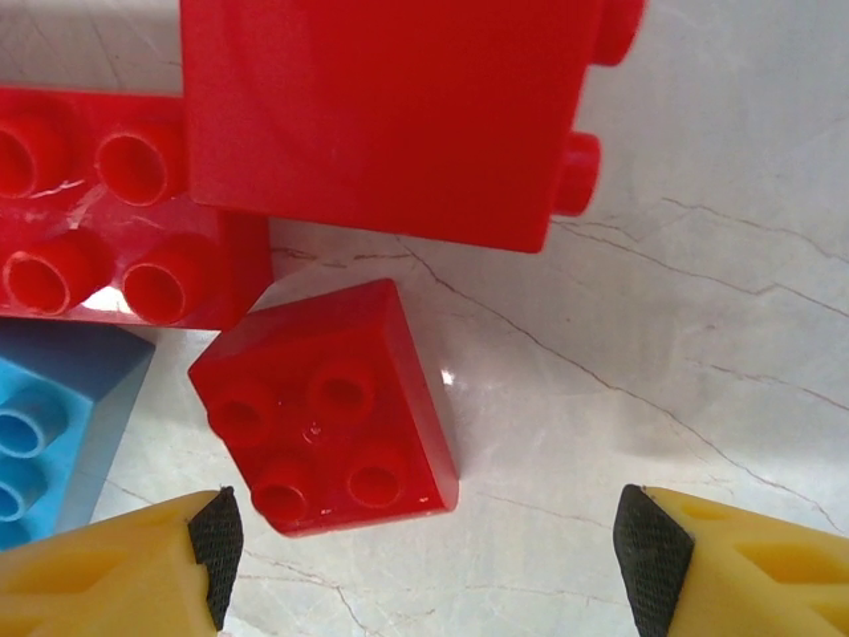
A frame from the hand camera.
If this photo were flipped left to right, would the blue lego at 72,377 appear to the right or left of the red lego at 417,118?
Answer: right
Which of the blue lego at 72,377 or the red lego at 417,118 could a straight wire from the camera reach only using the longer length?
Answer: the blue lego
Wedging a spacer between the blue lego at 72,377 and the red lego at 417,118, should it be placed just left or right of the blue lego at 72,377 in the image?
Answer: right
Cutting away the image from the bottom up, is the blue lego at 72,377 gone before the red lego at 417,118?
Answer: yes
